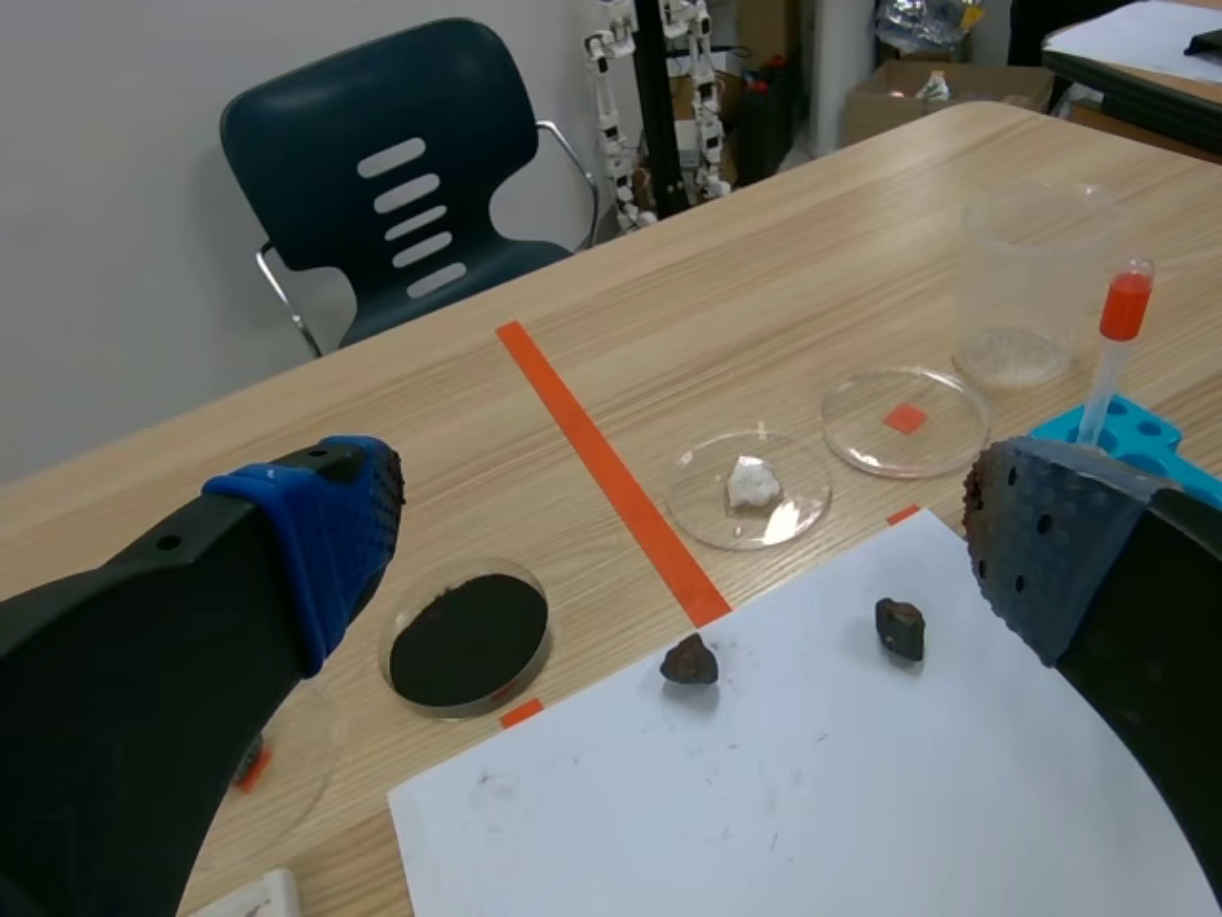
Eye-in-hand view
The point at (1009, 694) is 0.0 in above the table.
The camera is 12.1 in above the table.
